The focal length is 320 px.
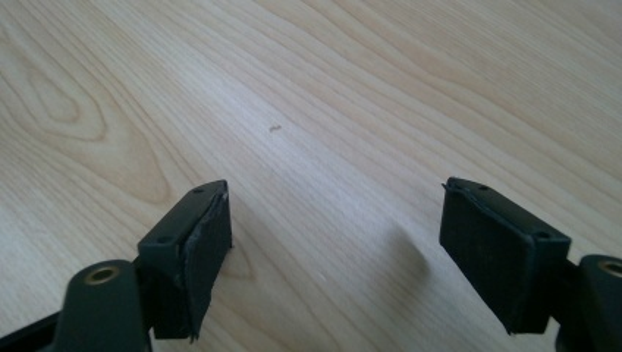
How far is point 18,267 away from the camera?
96 millimetres

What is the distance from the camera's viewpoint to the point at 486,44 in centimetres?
16.7

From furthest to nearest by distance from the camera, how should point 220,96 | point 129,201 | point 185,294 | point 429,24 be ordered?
point 429,24, point 220,96, point 129,201, point 185,294

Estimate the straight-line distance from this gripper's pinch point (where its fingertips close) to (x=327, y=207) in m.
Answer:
0.005

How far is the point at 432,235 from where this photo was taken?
0.116 metres

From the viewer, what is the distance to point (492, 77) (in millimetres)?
156

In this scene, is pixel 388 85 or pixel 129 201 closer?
pixel 129 201

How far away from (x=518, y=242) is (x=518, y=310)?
15 millimetres

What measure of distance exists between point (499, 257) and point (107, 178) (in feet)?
0.401

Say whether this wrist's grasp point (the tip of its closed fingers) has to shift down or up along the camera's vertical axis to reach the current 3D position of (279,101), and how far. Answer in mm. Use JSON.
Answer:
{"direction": "up", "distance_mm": 40}

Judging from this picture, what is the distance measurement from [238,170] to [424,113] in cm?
8.4

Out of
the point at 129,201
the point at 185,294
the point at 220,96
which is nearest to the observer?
the point at 185,294

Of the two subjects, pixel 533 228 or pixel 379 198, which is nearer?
pixel 533 228

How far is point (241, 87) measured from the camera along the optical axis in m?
0.135

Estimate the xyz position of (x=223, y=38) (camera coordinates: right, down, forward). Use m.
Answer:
(-0.040, -0.064, 0.146)

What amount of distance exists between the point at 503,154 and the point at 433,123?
0.032 m

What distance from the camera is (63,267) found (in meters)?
0.098

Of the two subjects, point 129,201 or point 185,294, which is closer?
point 185,294

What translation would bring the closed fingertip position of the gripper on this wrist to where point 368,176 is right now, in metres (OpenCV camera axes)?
(0.014, -0.008, 0.011)

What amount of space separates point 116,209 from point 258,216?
48 mm

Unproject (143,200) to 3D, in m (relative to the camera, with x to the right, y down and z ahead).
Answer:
(-0.058, 0.008, 0.109)

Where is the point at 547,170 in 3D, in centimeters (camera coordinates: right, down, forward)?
(10.2, -0.3, 13.5)

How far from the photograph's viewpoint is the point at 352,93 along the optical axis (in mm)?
141

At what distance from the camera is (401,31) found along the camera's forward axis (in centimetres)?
16.3

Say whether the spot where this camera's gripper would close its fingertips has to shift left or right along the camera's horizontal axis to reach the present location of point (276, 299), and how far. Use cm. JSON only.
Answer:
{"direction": "left", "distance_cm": 2.0}

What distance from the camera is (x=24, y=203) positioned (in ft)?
0.343

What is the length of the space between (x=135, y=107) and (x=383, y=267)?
0.112 meters
